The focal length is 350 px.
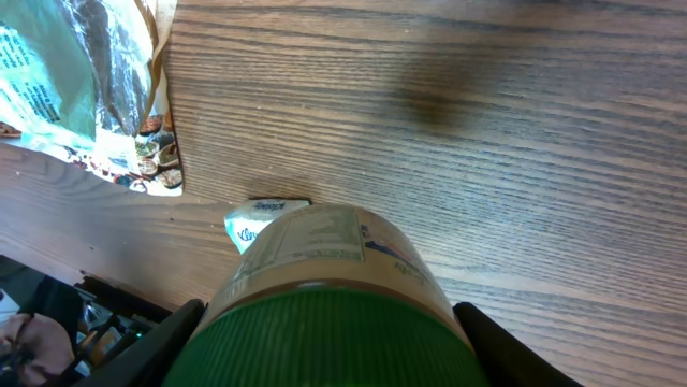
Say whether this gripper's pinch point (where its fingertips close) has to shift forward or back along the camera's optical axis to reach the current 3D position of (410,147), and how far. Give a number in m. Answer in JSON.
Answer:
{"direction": "forward", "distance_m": 0.067}

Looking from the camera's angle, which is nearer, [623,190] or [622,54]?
[622,54]

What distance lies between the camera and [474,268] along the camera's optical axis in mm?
187

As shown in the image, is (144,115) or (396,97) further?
(144,115)

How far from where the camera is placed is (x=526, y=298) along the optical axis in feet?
0.60

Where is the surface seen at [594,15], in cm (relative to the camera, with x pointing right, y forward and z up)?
(8.0, 10.9, 5.6)

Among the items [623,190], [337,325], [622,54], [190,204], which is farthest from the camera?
[190,204]

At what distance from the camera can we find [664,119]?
0.381 ft

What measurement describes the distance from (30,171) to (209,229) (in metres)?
0.24

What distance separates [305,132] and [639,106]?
0.449ft

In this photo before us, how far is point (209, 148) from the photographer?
22.2 centimetres

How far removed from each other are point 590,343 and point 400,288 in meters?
0.17

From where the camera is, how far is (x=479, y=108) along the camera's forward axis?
13.9 cm

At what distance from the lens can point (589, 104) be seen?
0.12m

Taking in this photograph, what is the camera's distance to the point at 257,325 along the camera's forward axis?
0.06 m

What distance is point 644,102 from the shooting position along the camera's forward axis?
0.12m

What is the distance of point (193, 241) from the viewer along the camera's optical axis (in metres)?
0.30

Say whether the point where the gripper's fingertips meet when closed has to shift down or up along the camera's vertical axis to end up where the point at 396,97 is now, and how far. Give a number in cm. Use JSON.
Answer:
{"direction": "up", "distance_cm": 7.6}

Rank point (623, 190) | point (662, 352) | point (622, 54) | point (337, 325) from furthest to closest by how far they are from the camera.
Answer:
point (662, 352), point (623, 190), point (622, 54), point (337, 325)

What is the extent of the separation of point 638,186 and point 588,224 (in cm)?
2.4

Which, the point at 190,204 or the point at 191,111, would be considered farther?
the point at 190,204

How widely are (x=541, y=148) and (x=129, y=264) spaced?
0.42 metres

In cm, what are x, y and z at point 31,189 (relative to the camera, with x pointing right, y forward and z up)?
(-35.0, 39.1, 0.2)

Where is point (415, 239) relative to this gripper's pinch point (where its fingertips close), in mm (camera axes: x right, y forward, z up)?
(42, 98, 9)

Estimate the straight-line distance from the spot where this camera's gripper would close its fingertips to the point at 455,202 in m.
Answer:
0.10

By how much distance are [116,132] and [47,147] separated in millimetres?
73

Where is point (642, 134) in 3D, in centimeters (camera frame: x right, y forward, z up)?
(10.6, 12.1, 2.0)
